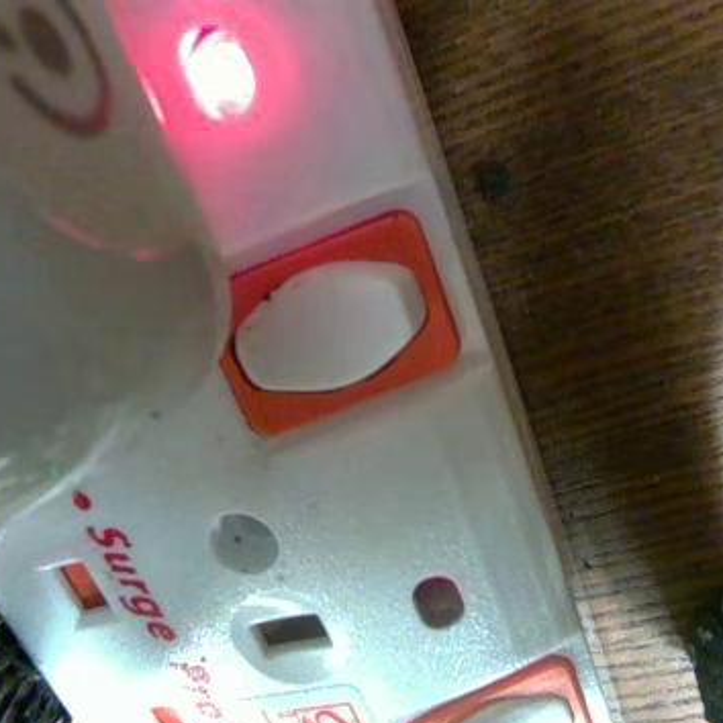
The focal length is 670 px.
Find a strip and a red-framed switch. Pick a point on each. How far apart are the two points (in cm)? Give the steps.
Strip: at (356, 685), depth ≈ 7.5 cm
Red-framed switch: at (338, 325), depth ≈ 6.0 cm
Difference across the image ≈ 4.0 cm
Depth difference = 7.5 − 6.0 = 1.5 cm
Distance = √(difference across the image² + depth difference²) = √(4.0² + 1.5²) = 4.3 cm
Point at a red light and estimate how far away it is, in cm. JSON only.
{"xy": [215, 60], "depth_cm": 5.4}
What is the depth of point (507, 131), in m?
0.074
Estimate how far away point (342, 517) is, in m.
0.067
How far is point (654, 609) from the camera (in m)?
0.097
